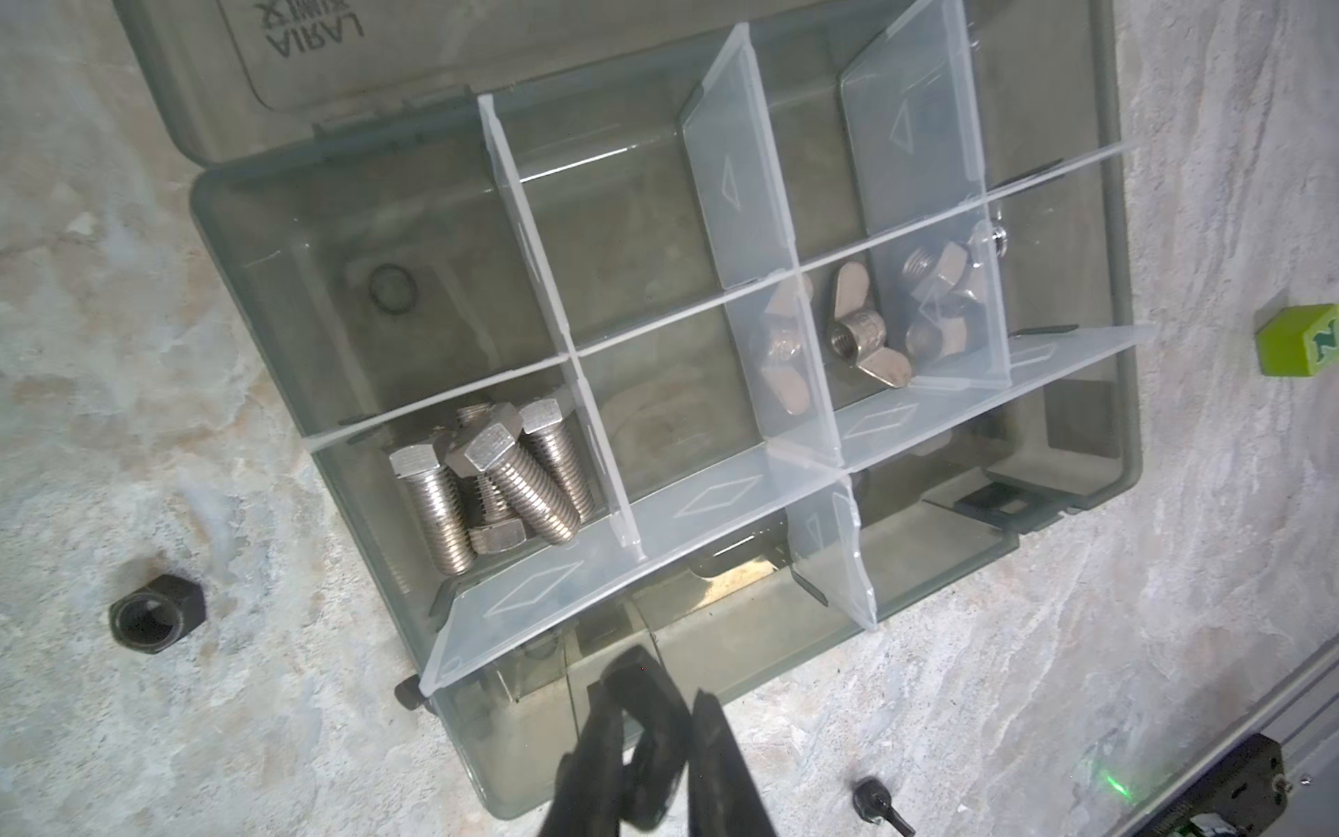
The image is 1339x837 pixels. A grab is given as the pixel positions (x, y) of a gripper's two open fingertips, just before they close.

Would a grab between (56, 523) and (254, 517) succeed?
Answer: No

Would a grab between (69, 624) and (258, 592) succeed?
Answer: Yes

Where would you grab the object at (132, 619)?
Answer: [[119, 561], [214, 654]]

